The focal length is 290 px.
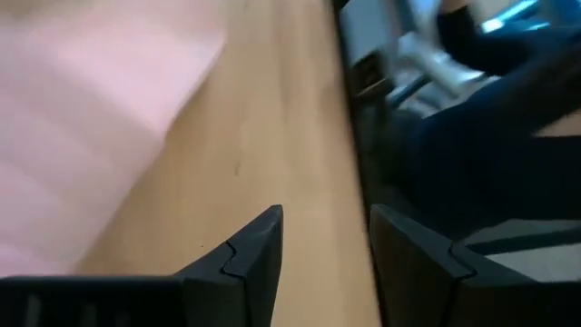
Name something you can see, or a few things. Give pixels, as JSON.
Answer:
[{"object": "slide", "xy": [82, 118]}]

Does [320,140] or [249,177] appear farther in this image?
[320,140]

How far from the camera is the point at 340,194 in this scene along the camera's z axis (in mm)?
324

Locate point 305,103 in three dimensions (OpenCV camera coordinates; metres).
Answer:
(0.014, -0.072, 0.335)

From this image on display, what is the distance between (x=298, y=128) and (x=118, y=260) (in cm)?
20.2

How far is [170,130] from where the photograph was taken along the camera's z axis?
22.5 cm

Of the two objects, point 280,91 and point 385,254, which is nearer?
point 385,254

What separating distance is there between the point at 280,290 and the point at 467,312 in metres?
0.210

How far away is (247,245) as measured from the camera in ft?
0.233

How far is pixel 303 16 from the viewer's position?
38.9 cm

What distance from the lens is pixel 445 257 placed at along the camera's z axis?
2.53 inches

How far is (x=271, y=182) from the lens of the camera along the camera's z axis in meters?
0.270

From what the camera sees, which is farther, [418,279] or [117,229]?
[117,229]

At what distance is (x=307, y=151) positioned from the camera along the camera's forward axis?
0.312 metres

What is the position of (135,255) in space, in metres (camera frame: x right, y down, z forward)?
(-0.100, 0.056, 0.184)

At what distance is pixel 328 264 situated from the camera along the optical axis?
28.0 centimetres

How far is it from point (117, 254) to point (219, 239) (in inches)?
2.66

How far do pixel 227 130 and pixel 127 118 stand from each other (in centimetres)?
8.5
